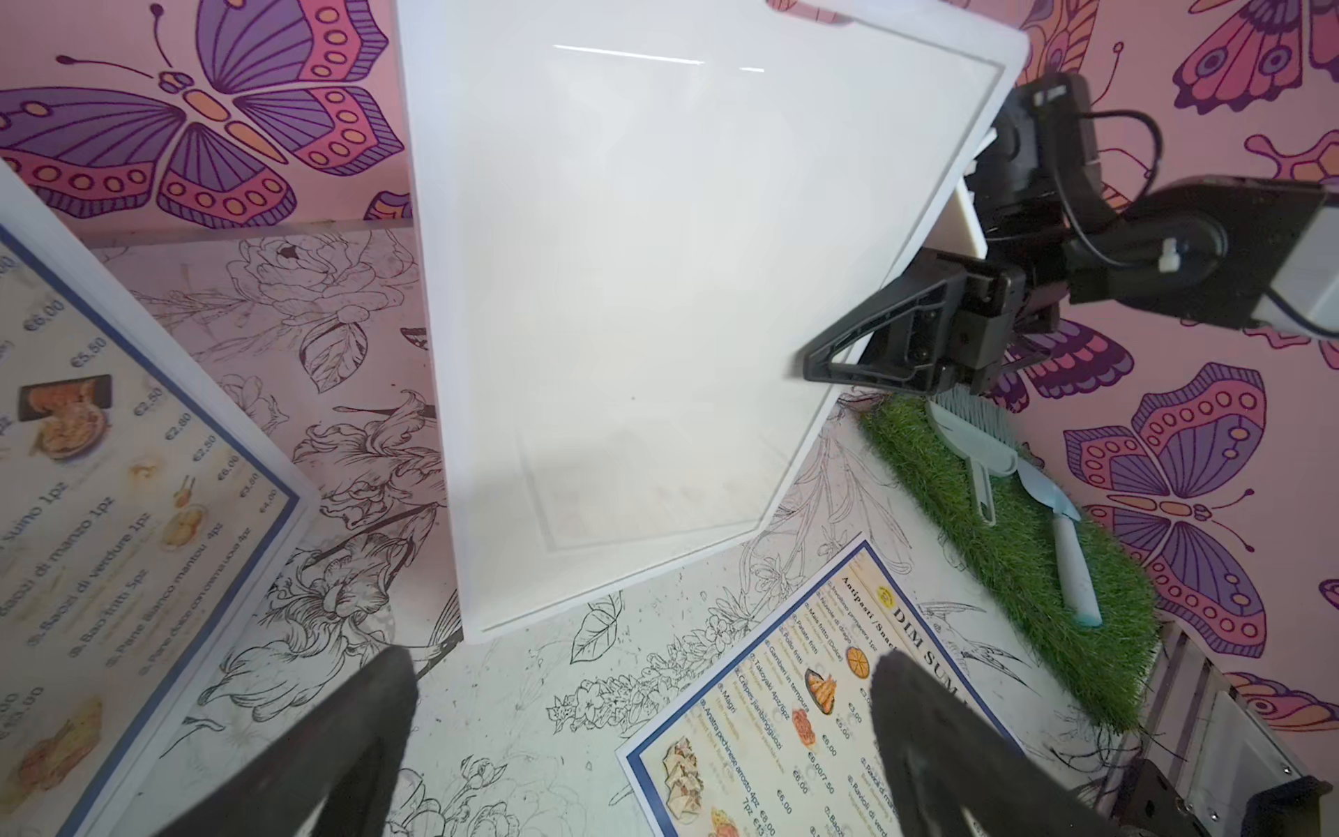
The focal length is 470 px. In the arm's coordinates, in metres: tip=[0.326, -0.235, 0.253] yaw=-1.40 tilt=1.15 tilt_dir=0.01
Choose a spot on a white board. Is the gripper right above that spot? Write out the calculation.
White board: pixel (685, 169)
Going straight down, the gripper lands at: (511, 755)
Gap right in the image ~ 0.002 m
Gap up in the image ~ 0.134 m
Image right, in the arm's axes = (cos(yaw), sin(yaw)) = (cos(-1.40), sin(-1.40)) = (0.170, -0.985)
Image up, in the arm's axes = (-sin(yaw), cos(yaw)) = (0.985, 0.170)
Move = gap right * image right + gap up * image up = 0.002 * (0.170, -0.985) + 0.134 * (0.985, 0.170) = (0.132, 0.021) m
Goal = tip + move = (0.326, -0.235) + (0.132, 0.021) = (0.458, -0.214) m
Distance to move = sqrt(0.132**2 + 0.021**2) = 0.134 m
Lined up (within 0.02 m)? 0.134 >= 0.02, so no
